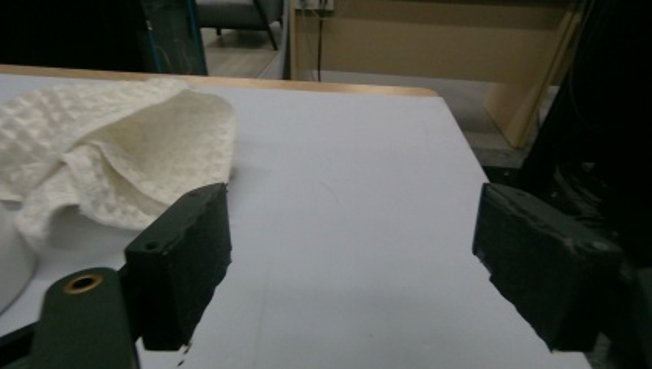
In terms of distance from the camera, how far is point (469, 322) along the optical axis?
16.2 centimetres

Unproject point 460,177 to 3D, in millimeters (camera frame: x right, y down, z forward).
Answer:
(107, -5, 264)

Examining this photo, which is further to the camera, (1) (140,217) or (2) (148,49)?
(2) (148,49)

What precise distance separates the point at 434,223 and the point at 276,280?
0.109m

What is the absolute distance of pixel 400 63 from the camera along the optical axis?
1540mm

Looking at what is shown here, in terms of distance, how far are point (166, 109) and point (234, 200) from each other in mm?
80

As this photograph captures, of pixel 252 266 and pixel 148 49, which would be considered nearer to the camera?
pixel 252 266

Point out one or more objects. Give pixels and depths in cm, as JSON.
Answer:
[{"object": "cloth", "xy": [106, 154], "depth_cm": 20.1}]

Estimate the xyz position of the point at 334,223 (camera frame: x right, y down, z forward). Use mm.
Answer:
(6, 26, 219)

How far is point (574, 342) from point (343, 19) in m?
1.586

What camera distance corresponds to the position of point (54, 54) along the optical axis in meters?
1.170

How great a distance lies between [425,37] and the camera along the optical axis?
57.73 inches

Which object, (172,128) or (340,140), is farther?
(340,140)

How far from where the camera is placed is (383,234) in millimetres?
211

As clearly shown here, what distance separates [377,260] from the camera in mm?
193

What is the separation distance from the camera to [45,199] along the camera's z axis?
0.582ft

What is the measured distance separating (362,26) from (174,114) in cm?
141.7

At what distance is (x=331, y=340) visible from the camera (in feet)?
0.504
